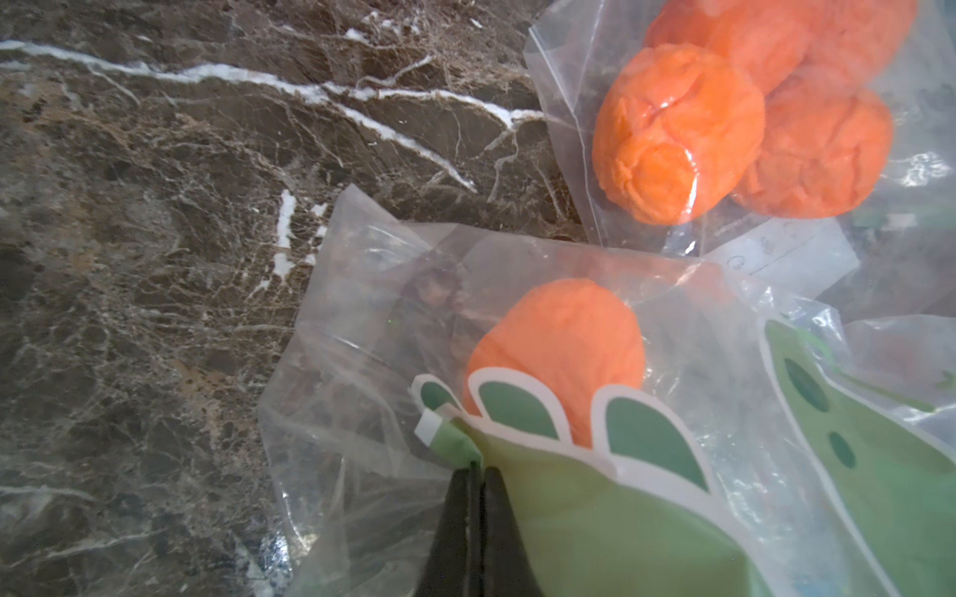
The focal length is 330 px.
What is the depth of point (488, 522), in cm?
7.3
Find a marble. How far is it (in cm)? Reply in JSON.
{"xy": [194, 123], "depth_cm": 15.4}
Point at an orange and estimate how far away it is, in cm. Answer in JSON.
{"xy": [678, 127], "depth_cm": 13.5}
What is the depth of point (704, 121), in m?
0.134
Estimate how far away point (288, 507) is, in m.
0.135
